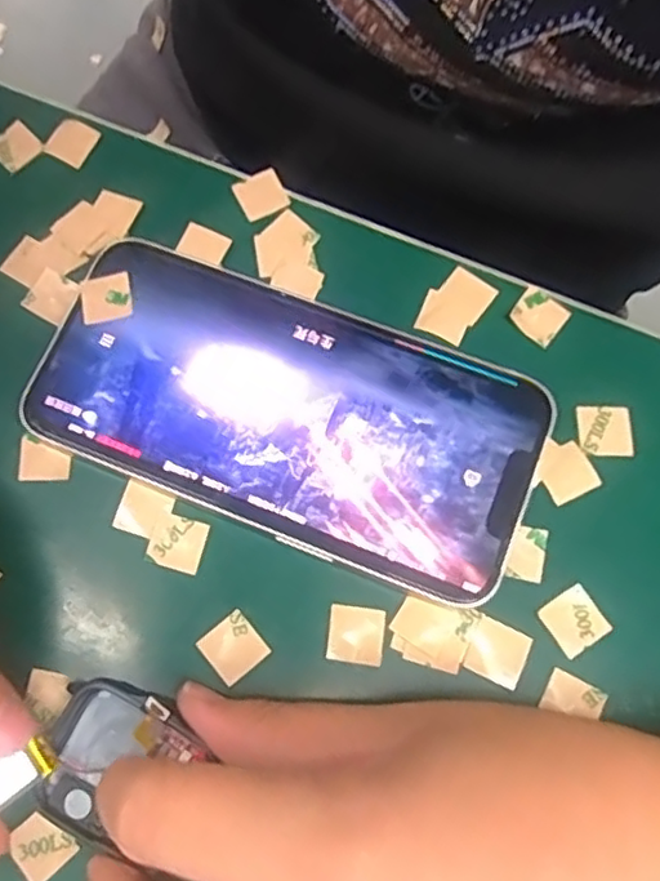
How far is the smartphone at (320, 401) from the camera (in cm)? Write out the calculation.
Edges: (57, 330), (526, 504)
Actual span parallel to the image plane ≈ 14.6 cm
Span in pixels = √((526 - 57)² + (504 - 330)²) = 500 px
Focal length ≈ 770 px
Depth = focal length · actual span / span in pixels = 770 · 14.6 / 500 = 22.5 cm
